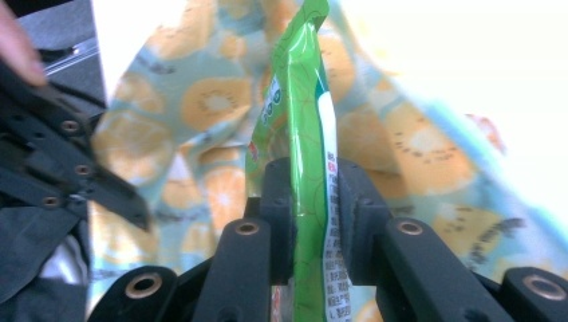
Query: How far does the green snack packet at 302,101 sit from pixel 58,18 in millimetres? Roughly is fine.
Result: 1623 mm
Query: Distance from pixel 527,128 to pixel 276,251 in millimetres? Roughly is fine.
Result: 203 mm
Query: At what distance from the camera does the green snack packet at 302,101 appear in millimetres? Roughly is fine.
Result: 90 mm
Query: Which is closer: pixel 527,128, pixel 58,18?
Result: pixel 527,128
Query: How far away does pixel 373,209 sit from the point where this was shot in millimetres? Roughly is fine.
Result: 73 mm
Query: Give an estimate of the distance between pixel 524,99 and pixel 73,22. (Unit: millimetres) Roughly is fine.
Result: 1570 mm
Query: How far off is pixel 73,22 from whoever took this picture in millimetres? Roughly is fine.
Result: 1222 mm
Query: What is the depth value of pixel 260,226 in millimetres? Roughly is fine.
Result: 69 mm
